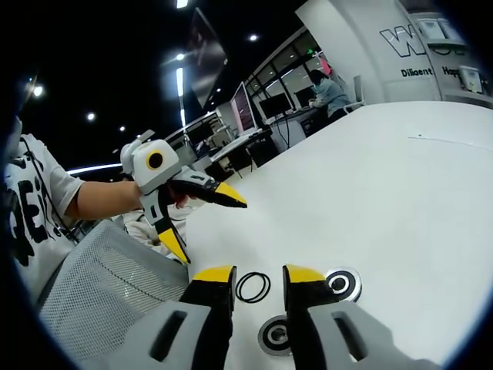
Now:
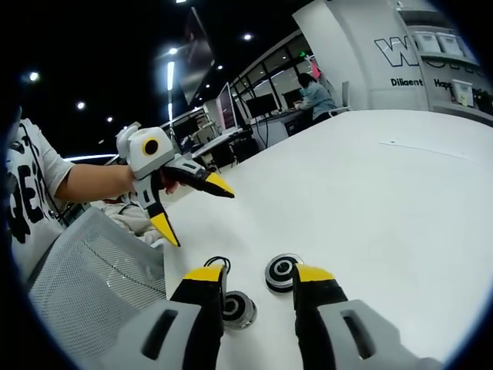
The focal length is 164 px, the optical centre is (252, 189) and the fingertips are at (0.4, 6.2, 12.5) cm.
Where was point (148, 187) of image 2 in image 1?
[155, 202]
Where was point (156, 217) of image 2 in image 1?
[164, 233]
